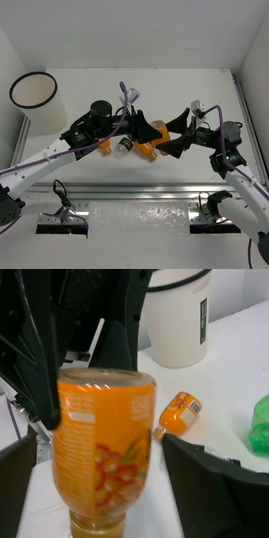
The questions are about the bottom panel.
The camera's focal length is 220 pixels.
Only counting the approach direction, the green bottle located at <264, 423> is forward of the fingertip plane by 132 mm.
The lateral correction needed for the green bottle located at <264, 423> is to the right.
